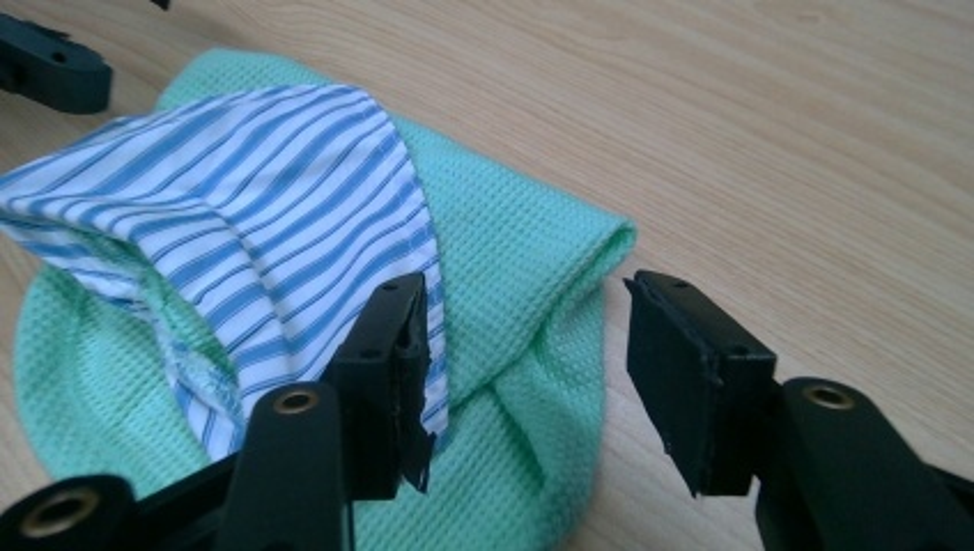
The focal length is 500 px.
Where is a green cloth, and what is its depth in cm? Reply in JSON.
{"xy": [531, 246], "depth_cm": 13.1}
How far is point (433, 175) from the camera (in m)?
0.152
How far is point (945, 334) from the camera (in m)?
0.146
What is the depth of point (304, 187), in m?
0.155
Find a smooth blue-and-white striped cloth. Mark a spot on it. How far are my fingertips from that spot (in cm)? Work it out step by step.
Where the fingertips would meet: at (525, 304), depth ≈ 11.2 cm
Smooth blue-and-white striped cloth: at (244, 193), depth ≈ 15.5 cm
Forward = object depth - fingertip depth = 15.5 - 11.2 = 4.3 cm
Right of the fingertips ≈ -8.4 cm
Down from the fingertips ≈ -3.2 cm
Straight-line distance = sqrt(forward^2 + right^2 + down^2) = sqrt(4.3^2 + (-8.4)^2 + (-3.2)^2) = 10.0 cm
